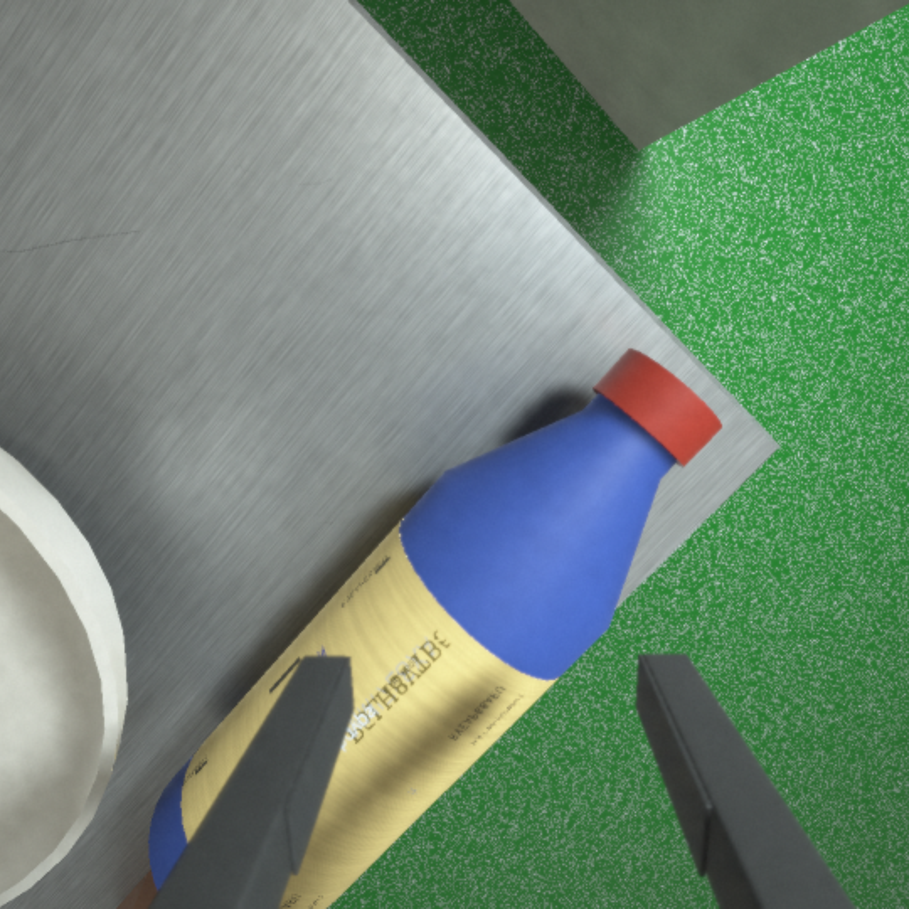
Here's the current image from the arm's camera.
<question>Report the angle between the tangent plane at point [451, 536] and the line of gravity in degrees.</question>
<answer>36°.</answer>
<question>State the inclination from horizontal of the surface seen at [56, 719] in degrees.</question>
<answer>41°.</answer>
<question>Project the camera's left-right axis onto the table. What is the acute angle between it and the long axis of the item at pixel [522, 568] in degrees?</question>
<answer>49°.</answer>
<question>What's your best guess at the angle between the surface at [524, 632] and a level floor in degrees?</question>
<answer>1°.</answer>
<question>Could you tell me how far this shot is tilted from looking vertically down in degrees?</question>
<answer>18°.</answer>
